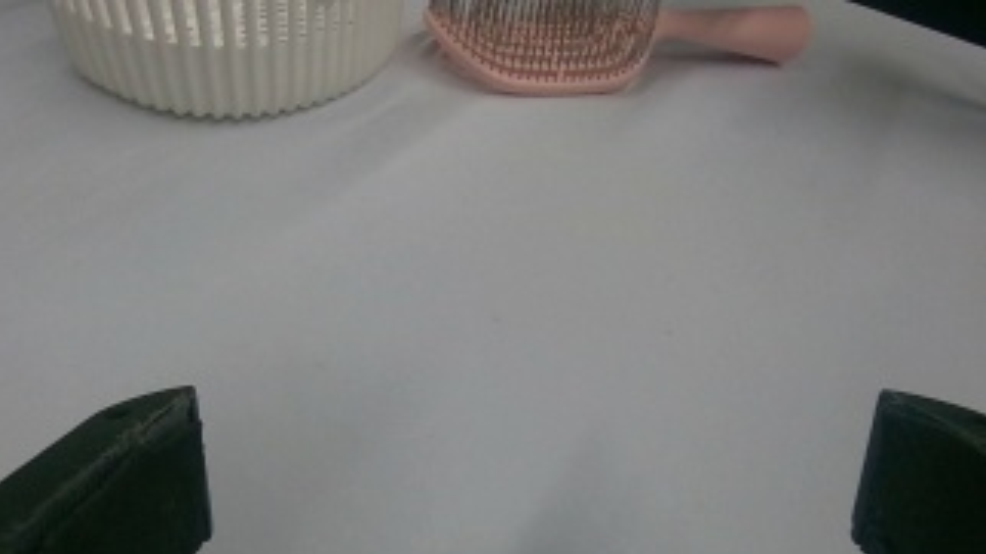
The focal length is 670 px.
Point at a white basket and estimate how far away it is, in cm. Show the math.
Position in the image: (197, 56)
Edges: (71, 58), (387, 58)
Apparent size = 387 − 71 = 316 px
True size ≈ 12.6 cm
Distance from the camera = focal length × true size ÷ apparent size = 670 × 12.6 ÷ 316 = 26.7 cm
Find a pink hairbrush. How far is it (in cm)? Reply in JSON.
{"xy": [537, 47], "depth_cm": 32.9}
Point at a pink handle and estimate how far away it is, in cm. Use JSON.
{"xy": [760, 35], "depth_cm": 36.5}
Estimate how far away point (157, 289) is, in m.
0.206
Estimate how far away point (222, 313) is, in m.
0.204
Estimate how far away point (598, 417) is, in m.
0.200
